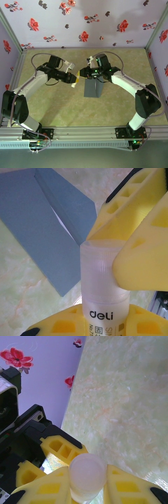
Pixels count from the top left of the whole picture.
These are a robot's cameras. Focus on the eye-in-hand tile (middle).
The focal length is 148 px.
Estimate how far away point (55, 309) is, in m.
0.249
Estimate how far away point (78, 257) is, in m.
0.296
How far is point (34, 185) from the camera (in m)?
0.264
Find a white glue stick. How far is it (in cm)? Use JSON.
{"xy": [105, 295], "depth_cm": 6.3}
